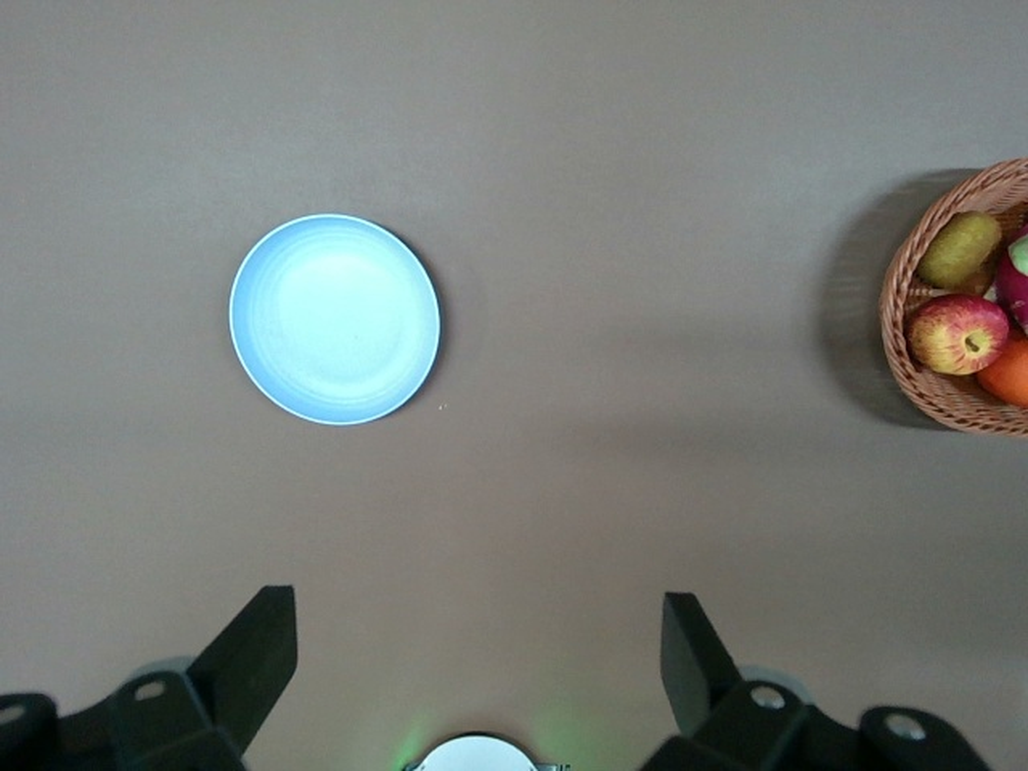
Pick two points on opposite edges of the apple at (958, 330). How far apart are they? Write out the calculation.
Real size ≈ 6.9 cm
Edges: (958, 294), (958, 373)
Size in pixels = 373 − 294 = 79 px
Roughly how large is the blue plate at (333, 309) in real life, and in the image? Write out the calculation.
Real size ≈ 20.0 cm
Edges: (334, 214), (334, 424)
Size in pixels = 424 − 214 = 210 px
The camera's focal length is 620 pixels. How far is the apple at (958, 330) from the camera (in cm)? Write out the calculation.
Distance = focal length × real size ÷ size in pixels = 620 × 6.9 ÷ 79 = 54.2 cm
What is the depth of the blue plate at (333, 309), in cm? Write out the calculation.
Distance = focal length × real size ÷ size in pixels = 620 × 20.0 ÷ 210 = 59.0 cm
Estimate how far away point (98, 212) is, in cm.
58.8
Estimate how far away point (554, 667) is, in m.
0.696
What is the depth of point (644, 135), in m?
0.573
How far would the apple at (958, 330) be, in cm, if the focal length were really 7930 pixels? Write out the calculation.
Distance = focal length × real size ÷ size in pixels = 7930 × 6.9 ÷ 79 = 692.6 cm
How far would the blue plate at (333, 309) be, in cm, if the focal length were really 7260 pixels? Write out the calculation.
Distance = focal length × real size ÷ size in pixels = 7260 × 20.0 ÷ 210 = 691.4 cm
